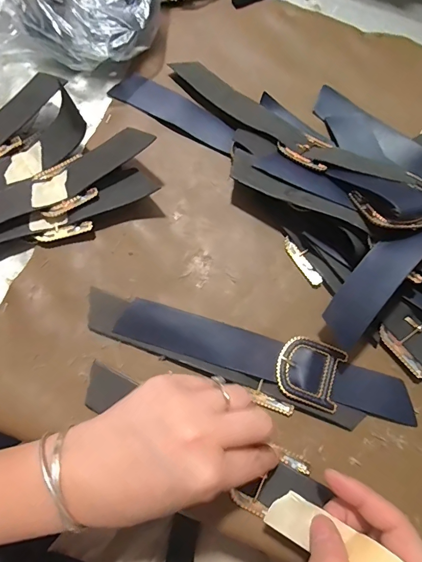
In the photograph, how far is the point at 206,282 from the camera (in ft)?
0.99

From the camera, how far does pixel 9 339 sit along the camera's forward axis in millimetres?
287

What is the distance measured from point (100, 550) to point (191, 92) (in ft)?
1.43

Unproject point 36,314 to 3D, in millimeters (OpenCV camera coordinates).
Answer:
(-137, 27, 293)

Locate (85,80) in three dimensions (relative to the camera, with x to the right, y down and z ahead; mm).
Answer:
(-116, -186, 352)

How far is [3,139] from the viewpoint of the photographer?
32.4cm

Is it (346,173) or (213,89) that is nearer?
(346,173)

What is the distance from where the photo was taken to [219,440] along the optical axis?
0.20m

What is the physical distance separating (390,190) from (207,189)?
0.472ft

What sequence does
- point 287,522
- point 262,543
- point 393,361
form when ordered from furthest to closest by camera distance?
point 393,361
point 262,543
point 287,522

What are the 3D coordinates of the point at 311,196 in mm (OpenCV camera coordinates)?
(76, -64, 286)

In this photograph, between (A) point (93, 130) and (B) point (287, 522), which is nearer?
(B) point (287, 522)

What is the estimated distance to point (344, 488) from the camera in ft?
0.73

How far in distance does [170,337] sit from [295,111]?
23.2 cm

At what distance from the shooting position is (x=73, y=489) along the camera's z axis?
0.20 metres

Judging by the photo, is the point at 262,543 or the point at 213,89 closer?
the point at 262,543

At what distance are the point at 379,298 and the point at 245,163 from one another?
0.482 feet

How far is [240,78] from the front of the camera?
0.35m

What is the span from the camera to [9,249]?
0.985 ft

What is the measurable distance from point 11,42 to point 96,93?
0.236 ft

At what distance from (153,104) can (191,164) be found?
2.60 inches

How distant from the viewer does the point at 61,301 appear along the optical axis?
296 mm

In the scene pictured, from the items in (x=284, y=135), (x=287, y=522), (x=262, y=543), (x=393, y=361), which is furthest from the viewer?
(x=284, y=135)
